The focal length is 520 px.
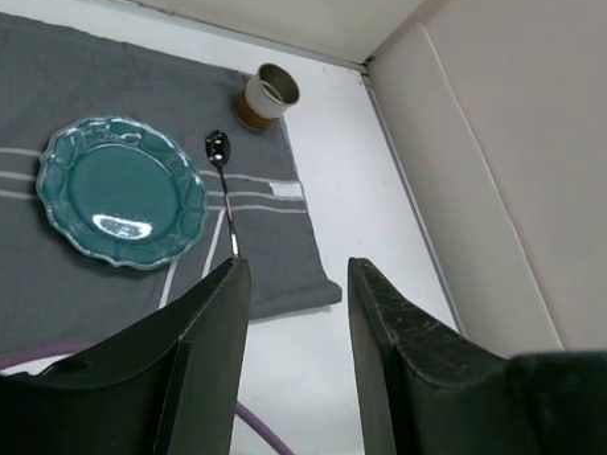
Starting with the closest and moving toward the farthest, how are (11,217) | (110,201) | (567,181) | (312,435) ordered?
(11,217)
(110,201)
(312,435)
(567,181)

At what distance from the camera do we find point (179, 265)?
2.116 feet

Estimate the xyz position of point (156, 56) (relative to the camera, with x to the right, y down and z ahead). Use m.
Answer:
(-0.214, -0.250, 0.750)

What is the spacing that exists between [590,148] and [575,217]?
113 mm

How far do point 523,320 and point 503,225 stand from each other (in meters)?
0.170

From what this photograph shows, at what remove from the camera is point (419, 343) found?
0.274 feet

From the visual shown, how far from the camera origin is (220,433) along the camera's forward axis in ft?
0.360

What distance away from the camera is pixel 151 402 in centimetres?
6.7

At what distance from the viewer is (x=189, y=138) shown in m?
0.730

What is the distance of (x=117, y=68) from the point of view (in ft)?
2.295

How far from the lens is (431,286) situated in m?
0.949

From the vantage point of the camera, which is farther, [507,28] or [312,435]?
[507,28]

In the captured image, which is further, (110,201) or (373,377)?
(110,201)

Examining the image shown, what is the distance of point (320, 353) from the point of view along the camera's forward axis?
2.385 ft

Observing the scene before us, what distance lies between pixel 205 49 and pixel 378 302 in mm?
812

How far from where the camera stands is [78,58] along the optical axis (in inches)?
26.30

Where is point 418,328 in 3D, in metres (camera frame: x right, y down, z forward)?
(0.020, 0.018, 0.090)

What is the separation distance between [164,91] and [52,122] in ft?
0.563

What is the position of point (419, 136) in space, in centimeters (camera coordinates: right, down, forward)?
(24.0, -18.7, 105.7)

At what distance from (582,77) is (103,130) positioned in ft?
2.398

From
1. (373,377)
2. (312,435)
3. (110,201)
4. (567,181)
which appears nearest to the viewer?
(373,377)

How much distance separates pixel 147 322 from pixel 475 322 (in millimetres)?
952
